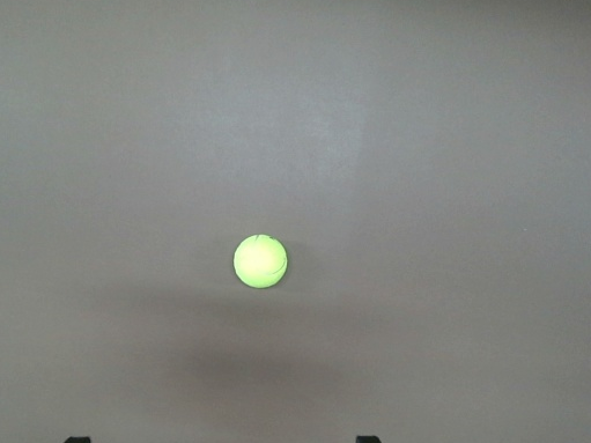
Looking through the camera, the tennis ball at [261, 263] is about 540 mm away.
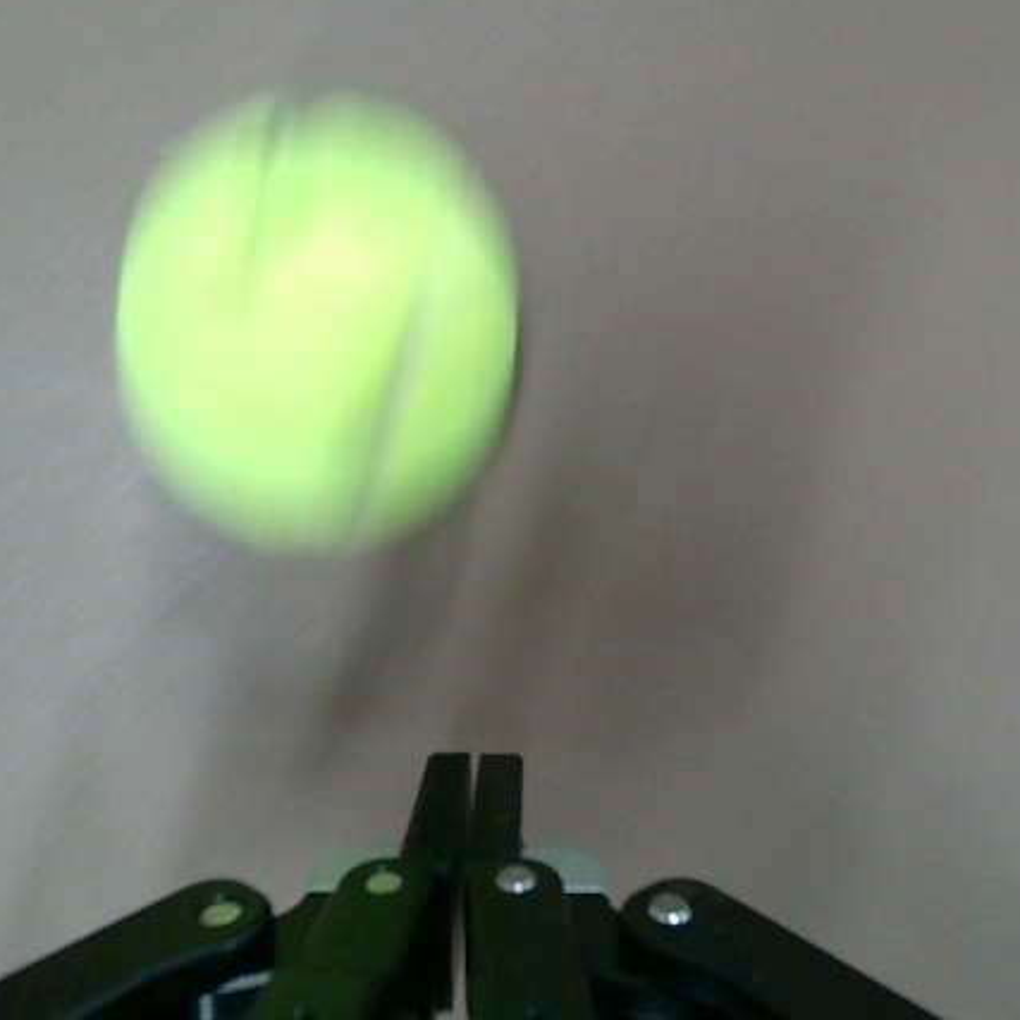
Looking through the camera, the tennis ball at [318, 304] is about 172 mm away.
